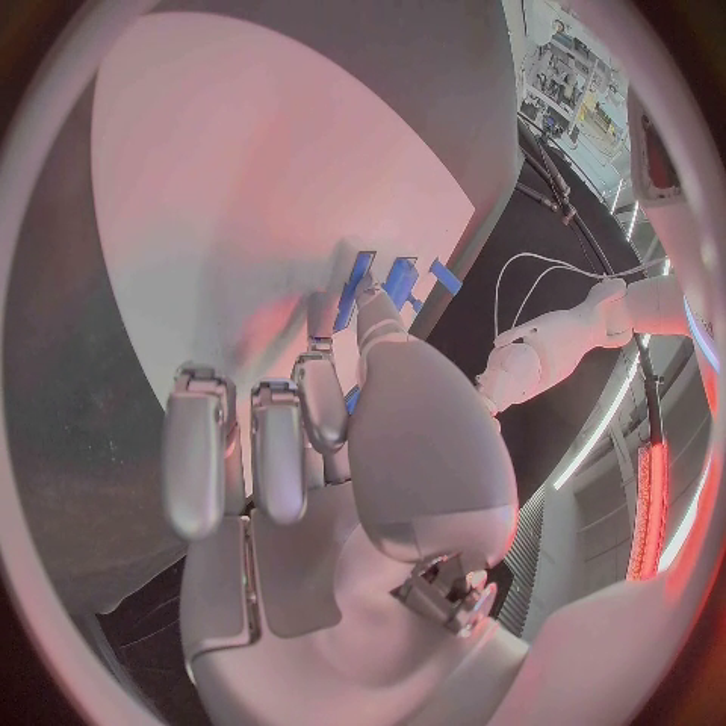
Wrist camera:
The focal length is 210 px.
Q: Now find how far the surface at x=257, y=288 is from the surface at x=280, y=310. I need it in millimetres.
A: About 23 millimetres
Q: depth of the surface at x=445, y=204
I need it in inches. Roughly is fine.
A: About 7 inches
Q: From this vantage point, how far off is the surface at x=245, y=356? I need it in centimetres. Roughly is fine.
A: About 11 centimetres
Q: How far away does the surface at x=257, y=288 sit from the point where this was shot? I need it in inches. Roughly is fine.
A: About 4 inches
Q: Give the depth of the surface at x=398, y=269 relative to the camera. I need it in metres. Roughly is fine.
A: About 0.14 metres
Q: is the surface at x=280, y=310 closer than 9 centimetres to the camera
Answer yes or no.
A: No
